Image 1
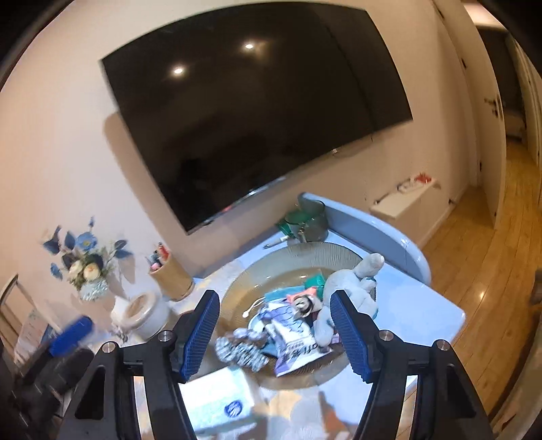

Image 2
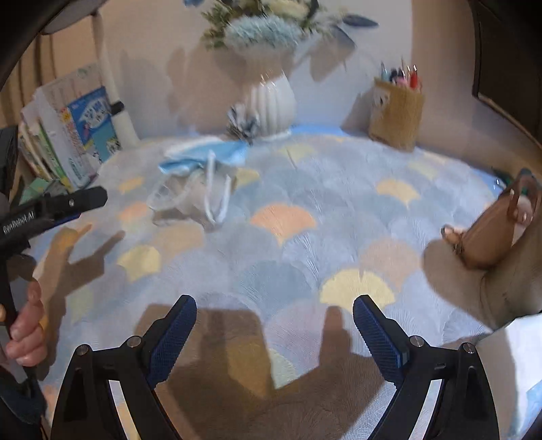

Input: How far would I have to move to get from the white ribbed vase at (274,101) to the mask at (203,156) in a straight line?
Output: Best guess: 16.7cm.
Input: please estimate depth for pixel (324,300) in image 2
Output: 13.7cm.
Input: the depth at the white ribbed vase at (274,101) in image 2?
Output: 26.2cm.
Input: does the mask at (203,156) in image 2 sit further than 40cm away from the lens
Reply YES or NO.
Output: NO
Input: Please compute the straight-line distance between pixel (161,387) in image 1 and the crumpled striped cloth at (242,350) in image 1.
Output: 23.8cm or so.
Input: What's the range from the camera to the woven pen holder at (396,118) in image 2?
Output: The woven pen holder at (396,118) in image 2 sits about 24.7cm away.
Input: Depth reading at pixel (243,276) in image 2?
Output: Maybe 15.5cm.
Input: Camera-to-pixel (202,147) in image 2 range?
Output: Roughly 19.7cm from the viewpoint.
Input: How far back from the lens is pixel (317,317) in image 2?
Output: Roughly 13.0cm.
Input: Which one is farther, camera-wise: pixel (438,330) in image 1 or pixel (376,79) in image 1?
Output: It would be pixel (376,79) in image 1.
